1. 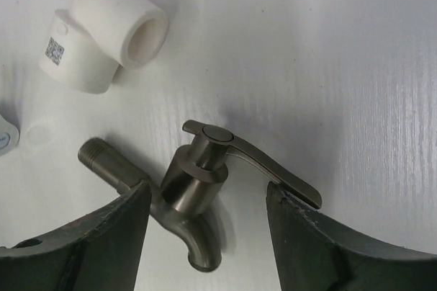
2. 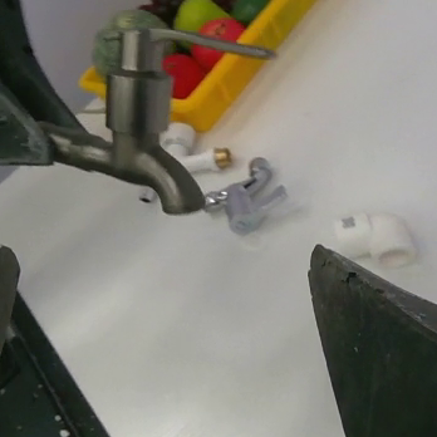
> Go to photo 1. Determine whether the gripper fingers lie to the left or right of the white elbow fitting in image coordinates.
Right
